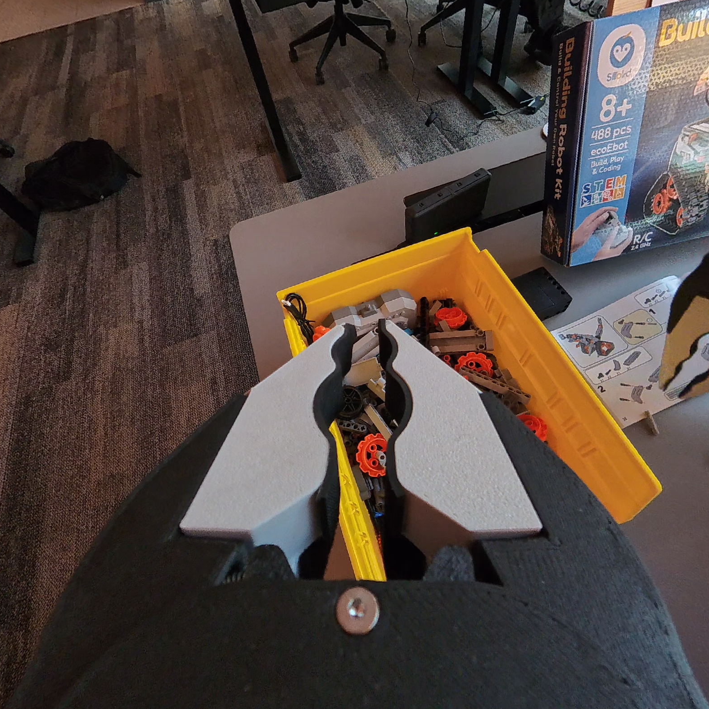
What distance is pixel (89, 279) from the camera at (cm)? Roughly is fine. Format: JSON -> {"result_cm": 162}
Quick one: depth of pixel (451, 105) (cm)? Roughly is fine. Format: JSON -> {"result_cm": 191}
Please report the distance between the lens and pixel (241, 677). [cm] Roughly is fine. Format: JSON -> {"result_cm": 4}
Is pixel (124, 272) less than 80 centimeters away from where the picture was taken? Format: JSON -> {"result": false}
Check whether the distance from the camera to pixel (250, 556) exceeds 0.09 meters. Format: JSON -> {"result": false}
